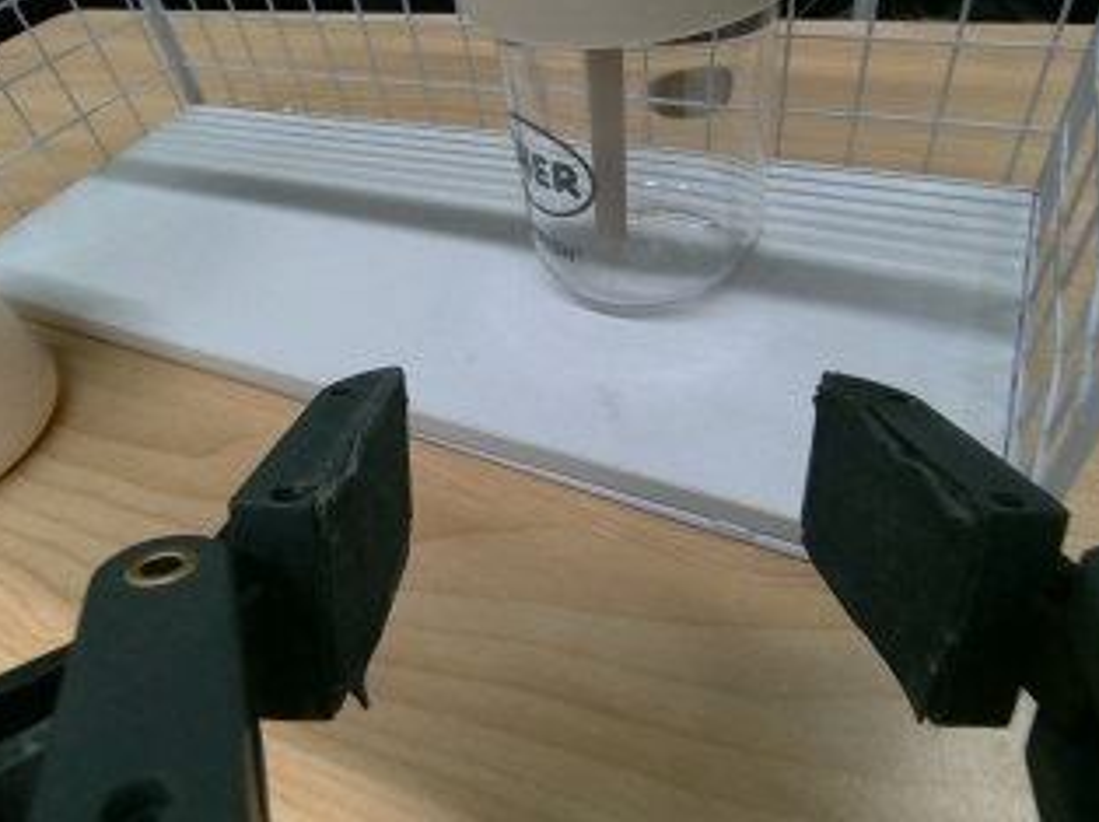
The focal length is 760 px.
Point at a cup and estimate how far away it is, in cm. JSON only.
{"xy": [645, 117], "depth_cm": 18.3}
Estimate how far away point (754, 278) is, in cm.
23.6
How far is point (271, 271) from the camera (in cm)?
28.0
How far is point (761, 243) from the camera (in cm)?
24.7
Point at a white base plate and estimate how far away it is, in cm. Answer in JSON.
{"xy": [288, 250], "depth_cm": 28.8}
